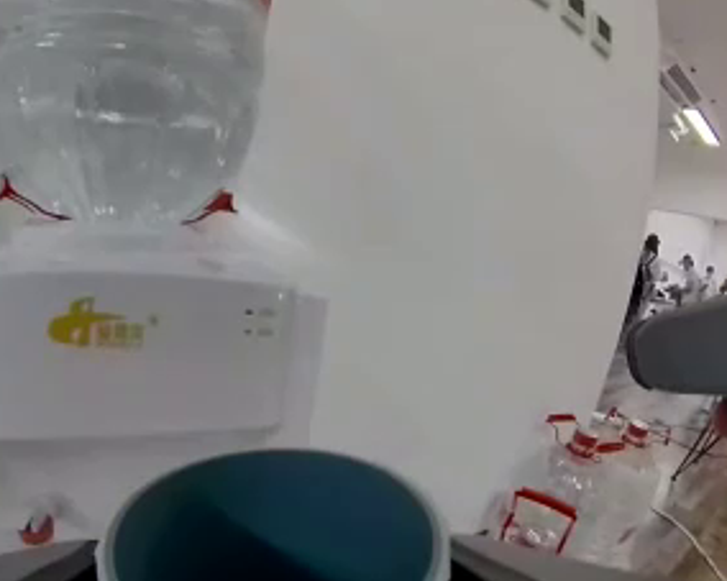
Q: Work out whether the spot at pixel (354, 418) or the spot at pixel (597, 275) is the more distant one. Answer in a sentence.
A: Between the spot at pixel (354, 418) and the spot at pixel (597, 275), the object deeper in the scene is the spot at pixel (597, 275).
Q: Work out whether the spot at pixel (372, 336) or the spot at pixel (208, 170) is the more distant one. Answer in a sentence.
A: Between the spot at pixel (372, 336) and the spot at pixel (208, 170), the object deeper in the scene is the spot at pixel (372, 336).
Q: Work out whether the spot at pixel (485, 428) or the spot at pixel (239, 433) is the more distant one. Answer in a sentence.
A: Between the spot at pixel (485, 428) and the spot at pixel (239, 433), the object deeper in the scene is the spot at pixel (485, 428).
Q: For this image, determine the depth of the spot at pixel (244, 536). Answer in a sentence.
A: The depth of the spot at pixel (244, 536) is 8.8 cm.
